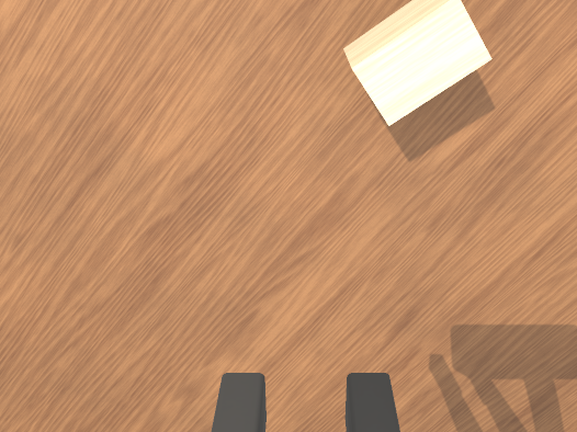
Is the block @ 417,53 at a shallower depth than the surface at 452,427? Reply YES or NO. YES
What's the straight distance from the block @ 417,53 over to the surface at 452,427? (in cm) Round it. roughly 25 cm
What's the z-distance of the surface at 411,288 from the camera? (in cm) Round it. 32 cm from the camera.
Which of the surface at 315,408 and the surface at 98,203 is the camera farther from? The surface at 315,408 is further.
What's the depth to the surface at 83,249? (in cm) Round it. The camera is 31 cm from the surface at 83,249.
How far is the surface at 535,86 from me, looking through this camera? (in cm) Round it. About 27 cm.
